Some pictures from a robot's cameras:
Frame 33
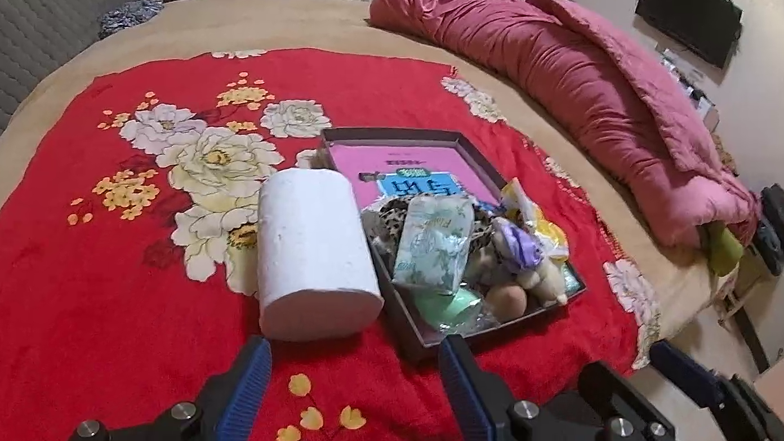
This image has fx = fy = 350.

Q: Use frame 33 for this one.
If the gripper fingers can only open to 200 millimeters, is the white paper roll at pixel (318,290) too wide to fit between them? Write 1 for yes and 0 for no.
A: 0
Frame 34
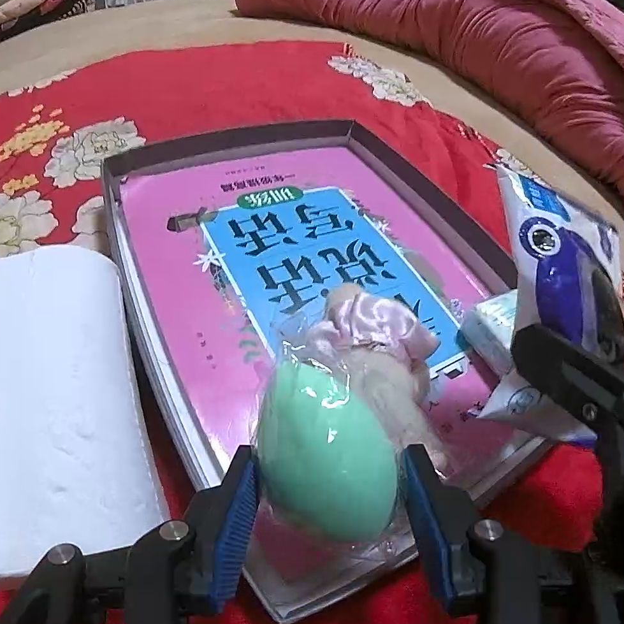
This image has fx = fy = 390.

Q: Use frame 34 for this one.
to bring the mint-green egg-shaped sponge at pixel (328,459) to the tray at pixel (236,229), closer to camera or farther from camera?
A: farther
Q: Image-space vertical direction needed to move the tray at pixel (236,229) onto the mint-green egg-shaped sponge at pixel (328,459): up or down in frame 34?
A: down
